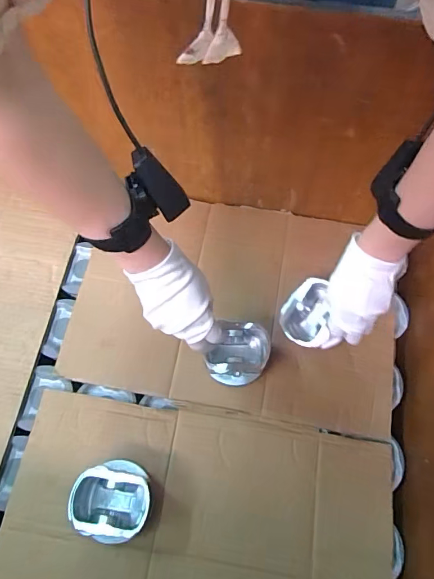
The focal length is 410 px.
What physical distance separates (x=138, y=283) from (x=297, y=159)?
30.1cm

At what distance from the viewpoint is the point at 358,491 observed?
540 mm

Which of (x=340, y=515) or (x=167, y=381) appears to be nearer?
(x=340, y=515)

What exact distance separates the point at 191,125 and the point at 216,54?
278 mm

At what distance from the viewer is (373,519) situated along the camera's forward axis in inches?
20.75

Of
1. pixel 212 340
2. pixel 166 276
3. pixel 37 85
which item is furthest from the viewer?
pixel 212 340

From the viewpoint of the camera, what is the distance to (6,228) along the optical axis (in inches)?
27.59

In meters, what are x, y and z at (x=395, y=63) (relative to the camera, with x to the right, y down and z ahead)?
(0.188, -0.238, 0.437)

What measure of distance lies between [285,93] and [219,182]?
0.674ft

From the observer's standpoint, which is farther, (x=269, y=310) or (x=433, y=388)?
(x=269, y=310)

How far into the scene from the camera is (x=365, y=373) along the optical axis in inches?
23.83

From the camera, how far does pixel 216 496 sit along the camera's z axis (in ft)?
1.80

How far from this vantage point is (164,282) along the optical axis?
450mm

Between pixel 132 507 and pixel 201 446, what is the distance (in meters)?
0.12

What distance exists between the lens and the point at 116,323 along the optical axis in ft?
2.11

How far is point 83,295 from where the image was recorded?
25.70 inches

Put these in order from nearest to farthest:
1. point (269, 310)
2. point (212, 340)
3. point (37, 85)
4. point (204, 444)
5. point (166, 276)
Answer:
point (37, 85), point (166, 276), point (212, 340), point (204, 444), point (269, 310)

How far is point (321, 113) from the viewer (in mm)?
520

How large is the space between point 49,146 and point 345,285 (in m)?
0.37

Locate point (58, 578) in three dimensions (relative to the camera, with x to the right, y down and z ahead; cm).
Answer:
(-18.7, 34.1, 48.9)

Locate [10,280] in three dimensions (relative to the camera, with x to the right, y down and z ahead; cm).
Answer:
(-33.6, -1.5, 67.4)

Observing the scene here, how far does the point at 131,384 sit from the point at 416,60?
1.754 feet

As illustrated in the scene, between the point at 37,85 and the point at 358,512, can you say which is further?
the point at 358,512
